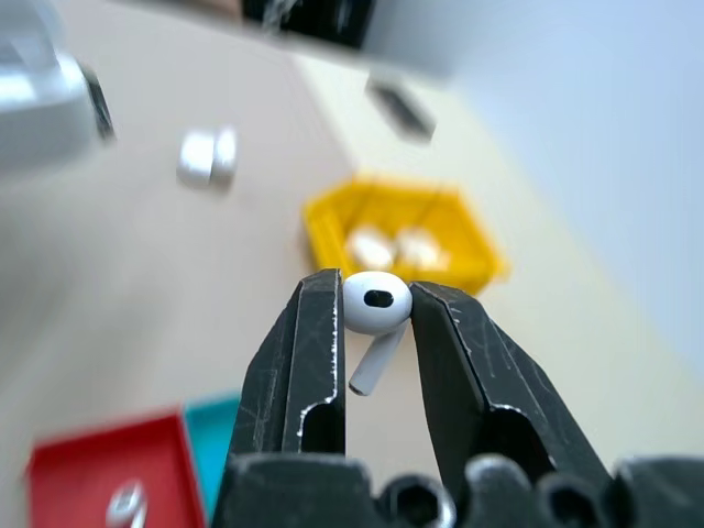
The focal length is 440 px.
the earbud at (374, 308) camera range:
0.09 m
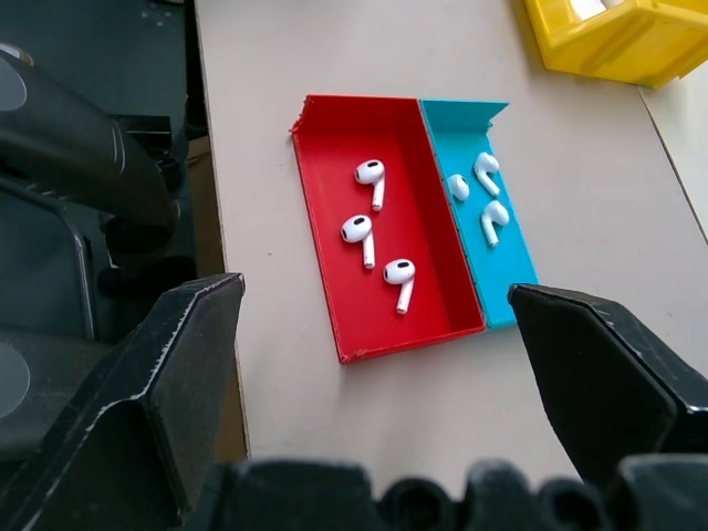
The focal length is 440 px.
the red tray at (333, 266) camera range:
0.24 m
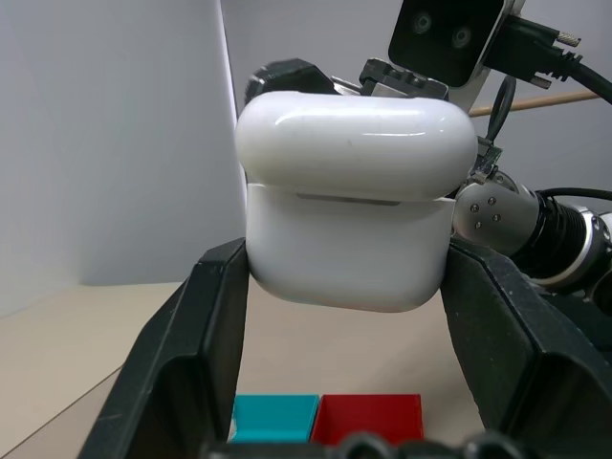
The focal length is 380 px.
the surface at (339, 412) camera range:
0.27 m
